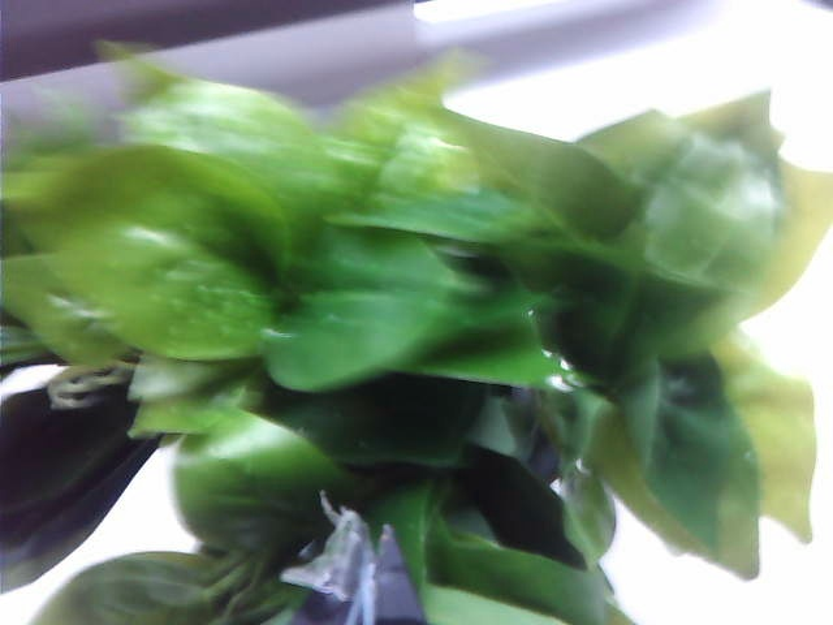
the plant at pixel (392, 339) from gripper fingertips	4.1 centimeters
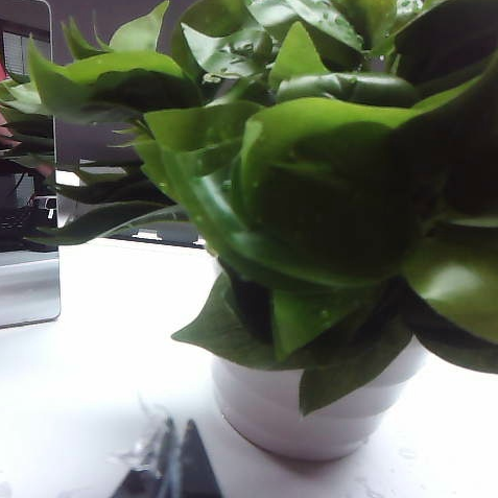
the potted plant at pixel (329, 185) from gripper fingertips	7.7 centimeters
